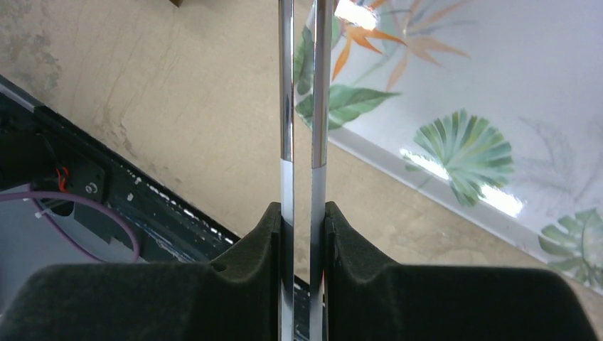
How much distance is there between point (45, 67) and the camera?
351mm

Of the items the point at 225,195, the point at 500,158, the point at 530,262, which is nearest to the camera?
the point at 500,158

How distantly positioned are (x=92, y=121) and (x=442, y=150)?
1.231 feet

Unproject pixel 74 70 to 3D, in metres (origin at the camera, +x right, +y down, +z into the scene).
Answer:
(-0.259, -0.116, 0.337)

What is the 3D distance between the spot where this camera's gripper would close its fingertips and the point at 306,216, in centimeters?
14.7

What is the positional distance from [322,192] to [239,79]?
18.6 cm

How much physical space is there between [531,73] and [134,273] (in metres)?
0.23

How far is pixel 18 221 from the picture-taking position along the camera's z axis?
0.47 metres

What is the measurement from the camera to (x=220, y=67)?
10.73 inches

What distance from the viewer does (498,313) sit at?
0.102 ft

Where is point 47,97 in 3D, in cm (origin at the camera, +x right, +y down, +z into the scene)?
(-31.4, -9.3, 36.7)

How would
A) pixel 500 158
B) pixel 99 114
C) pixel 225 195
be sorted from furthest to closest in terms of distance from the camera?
pixel 99 114
pixel 225 195
pixel 500 158

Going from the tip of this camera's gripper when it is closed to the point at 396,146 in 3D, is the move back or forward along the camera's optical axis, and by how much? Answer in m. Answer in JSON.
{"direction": "forward", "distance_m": 0.087}

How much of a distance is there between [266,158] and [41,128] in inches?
11.95

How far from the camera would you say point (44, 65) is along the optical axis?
1.150 feet

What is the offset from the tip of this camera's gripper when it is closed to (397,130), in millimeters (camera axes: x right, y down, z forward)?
(70, -49, 83)

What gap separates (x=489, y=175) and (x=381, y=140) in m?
0.08

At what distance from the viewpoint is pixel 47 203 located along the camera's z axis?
43.5 cm

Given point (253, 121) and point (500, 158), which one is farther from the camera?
point (253, 121)

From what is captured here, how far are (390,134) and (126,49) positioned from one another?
0.27 meters

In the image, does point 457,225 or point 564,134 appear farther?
point 457,225

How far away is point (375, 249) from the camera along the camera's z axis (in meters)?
0.09

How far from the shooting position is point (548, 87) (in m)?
0.19

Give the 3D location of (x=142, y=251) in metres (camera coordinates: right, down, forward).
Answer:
(-0.210, 0.099, 0.389)

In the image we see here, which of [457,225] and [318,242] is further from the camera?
[457,225]

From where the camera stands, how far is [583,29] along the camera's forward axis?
0.17m

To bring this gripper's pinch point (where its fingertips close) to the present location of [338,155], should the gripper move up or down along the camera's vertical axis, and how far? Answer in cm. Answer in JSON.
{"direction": "up", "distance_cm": 3.2}
